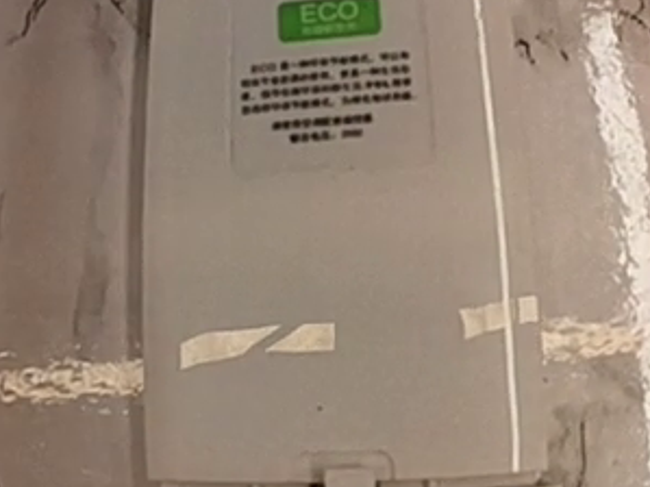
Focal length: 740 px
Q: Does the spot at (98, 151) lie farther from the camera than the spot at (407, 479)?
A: yes
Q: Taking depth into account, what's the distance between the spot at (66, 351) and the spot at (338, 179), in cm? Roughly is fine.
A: ~5 cm
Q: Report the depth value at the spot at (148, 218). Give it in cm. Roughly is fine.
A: ~10 cm
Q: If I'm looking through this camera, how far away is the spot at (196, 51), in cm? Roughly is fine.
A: ~10 cm
